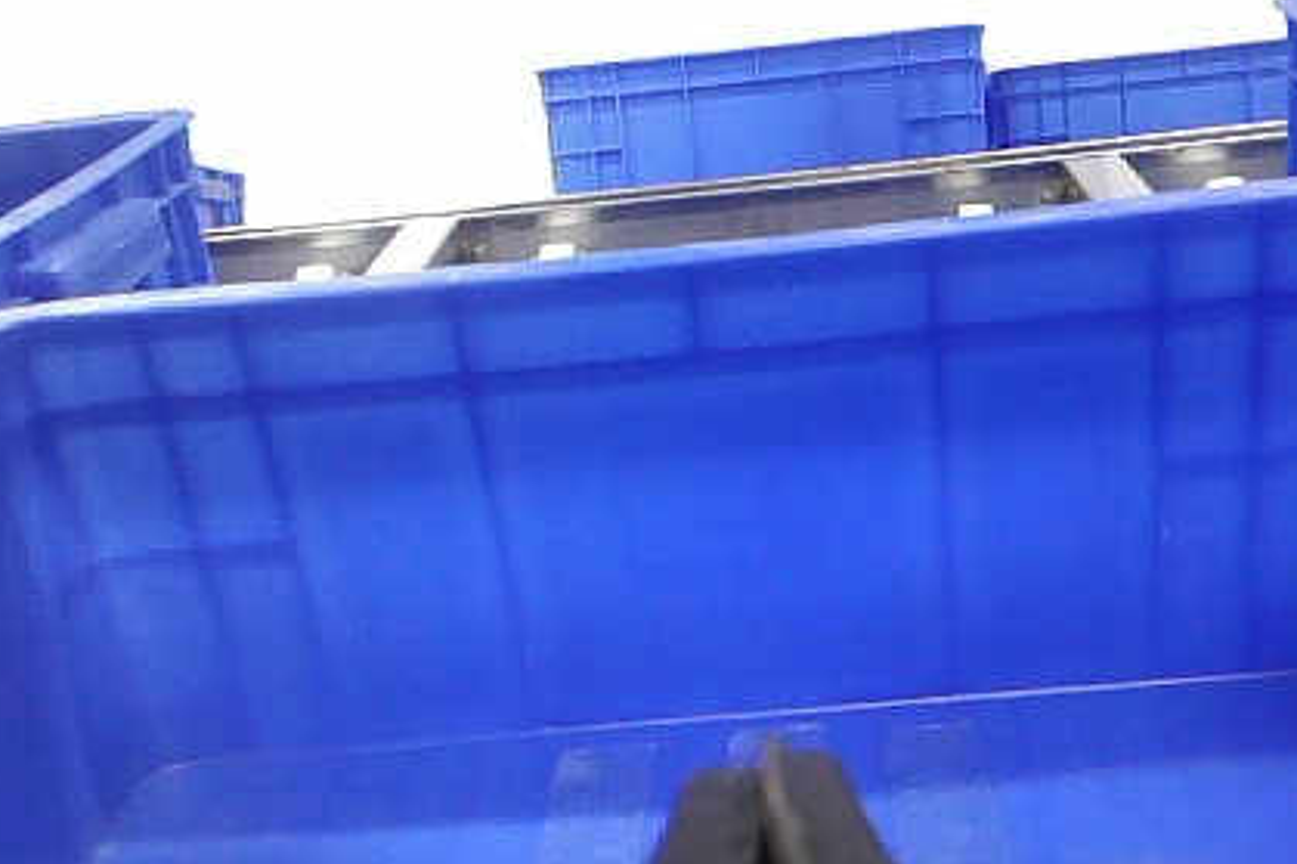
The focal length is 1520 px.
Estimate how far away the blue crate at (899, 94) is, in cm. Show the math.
Physical span ≈ 42.9 cm
Opposite edges: (549, 132), (983, 87)
Apparent span = √((983 - 549)² + (132 - 87)²) = 436 px
Distance from the camera = focal length × physical span / apparent span = 1520 × 42.9 / 436 = 149.6 cm
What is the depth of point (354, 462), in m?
0.467
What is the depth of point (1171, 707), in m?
0.485
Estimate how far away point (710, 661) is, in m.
0.494
